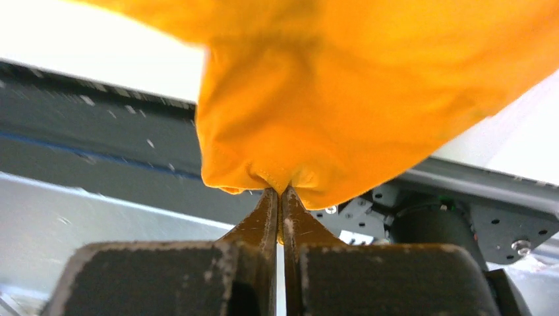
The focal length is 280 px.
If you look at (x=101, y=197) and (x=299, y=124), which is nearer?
(x=299, y=124)

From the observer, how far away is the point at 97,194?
0.304 meters

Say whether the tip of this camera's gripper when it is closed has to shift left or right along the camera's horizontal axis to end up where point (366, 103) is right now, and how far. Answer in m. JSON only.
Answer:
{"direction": "right", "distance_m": 0.058}

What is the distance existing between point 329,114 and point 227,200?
5.46 inches

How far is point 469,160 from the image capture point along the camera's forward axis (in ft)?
0.705

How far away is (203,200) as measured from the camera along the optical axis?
0.284 meters

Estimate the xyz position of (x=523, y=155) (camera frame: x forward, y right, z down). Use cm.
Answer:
(20.5, 17.7, -0.3)

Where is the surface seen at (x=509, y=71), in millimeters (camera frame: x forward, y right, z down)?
(167, 135, -52)

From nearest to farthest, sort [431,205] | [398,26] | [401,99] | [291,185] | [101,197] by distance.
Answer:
[291,185] → [398,26] → [401,99] → [431,205] → [101,197]

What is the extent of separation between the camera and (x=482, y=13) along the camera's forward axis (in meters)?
0.154

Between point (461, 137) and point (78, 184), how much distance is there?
14.21 inches

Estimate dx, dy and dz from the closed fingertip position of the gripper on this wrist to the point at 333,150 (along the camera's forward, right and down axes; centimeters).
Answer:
(5.5, 3.8, -2.3)

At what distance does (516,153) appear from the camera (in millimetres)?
205

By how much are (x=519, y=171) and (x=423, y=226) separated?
0.086 m

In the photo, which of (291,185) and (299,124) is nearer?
(291,185)

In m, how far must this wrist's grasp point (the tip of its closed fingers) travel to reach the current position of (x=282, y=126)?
0.057

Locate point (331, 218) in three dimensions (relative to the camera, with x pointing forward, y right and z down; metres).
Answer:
(0.268, 0.047, 0.056)

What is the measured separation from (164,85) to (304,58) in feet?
0.354

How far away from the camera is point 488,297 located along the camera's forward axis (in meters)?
0.031

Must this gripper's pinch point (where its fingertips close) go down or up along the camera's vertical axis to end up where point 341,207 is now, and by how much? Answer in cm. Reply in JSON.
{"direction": "down", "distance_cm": 2.7}

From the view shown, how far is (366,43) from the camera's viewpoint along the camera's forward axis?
17.2 cm

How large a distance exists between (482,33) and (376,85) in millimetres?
63

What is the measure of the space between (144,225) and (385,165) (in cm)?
27.3

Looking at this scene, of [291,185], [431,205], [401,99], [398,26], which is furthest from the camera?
[431,205]

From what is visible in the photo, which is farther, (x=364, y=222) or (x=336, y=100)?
(x=364, y=222)

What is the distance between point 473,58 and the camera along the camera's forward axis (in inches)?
6.54

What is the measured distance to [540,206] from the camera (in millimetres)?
231
